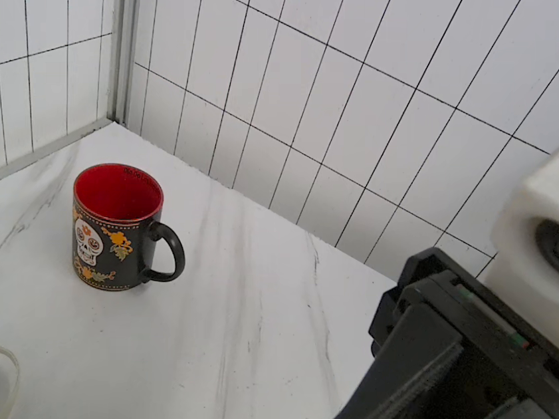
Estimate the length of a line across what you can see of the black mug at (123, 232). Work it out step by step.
Physical size ≈ 14.2 cm
Edge pixels: (110, 164), (134, 286)
Apparent size = √((134 - 110)² + (286 - 164)²) = 124 px
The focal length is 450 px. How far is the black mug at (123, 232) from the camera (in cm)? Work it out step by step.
Distance = focal length · physical size / apparent size = 450 · 14.2 / 124 = 51.5 cm
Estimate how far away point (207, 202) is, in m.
0.736
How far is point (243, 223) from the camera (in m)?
0.721
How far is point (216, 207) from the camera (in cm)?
73.4
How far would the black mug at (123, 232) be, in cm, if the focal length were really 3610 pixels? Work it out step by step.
Distance = focal length · physical size / apparent size = 3610 · 14.2 / 124 = 413.4 cm
